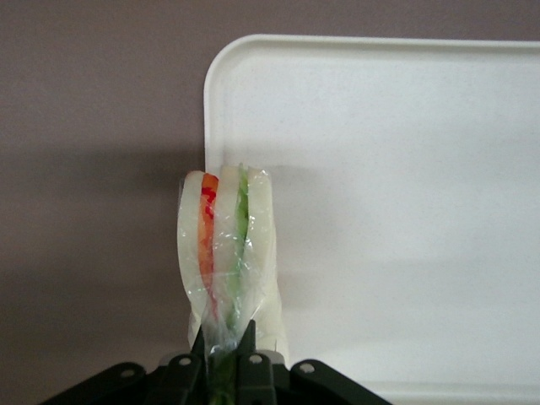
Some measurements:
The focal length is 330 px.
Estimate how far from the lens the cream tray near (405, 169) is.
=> 217 mm
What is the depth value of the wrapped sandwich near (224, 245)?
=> 141 mm
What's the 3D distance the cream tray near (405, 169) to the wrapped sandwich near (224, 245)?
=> 139 mm
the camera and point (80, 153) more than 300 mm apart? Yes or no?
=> no
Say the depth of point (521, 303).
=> 240 mm
